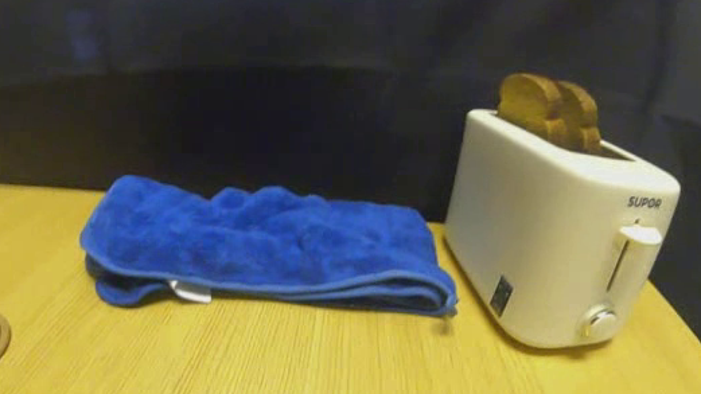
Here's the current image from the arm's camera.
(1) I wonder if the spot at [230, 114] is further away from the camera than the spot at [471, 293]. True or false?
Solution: true
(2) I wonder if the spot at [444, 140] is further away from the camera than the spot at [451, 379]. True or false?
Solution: true
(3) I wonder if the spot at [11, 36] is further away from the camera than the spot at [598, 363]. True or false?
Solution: true
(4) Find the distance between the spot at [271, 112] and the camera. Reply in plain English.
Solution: The image puts the spot at [271, 112] at a depth of 45.9 centimeters.
